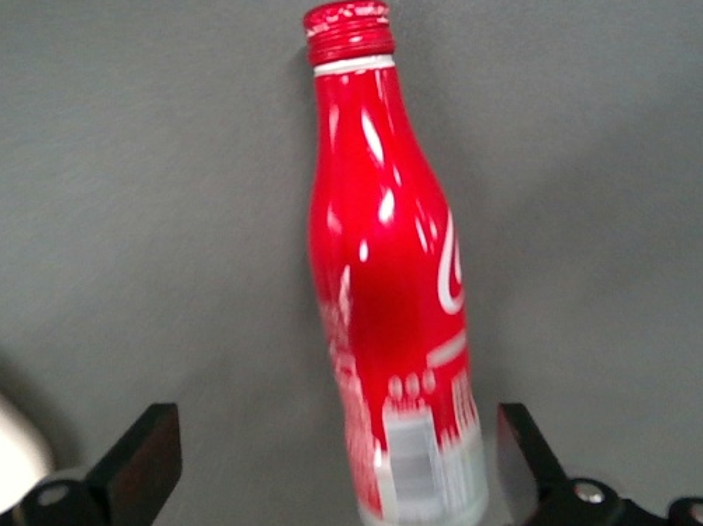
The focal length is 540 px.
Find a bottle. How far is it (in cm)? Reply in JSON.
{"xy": [383, 231], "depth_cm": 15.9}
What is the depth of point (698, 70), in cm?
20.5
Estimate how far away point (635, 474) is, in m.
0.24
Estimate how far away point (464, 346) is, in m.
0.18
